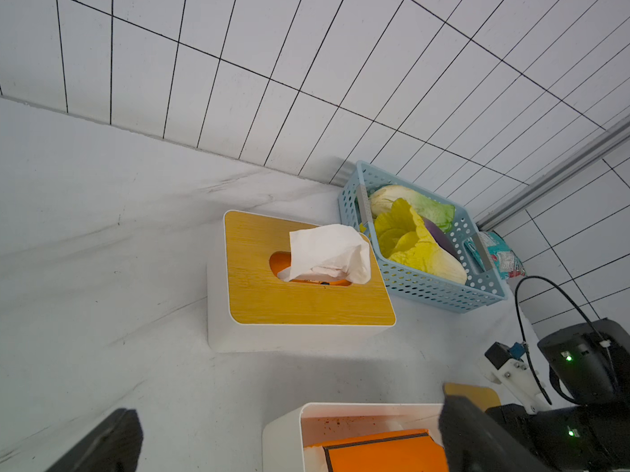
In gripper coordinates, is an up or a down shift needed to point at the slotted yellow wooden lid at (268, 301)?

down

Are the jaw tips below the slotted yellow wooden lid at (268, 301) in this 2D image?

yes

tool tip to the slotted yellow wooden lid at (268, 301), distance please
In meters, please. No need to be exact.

0.21 metres

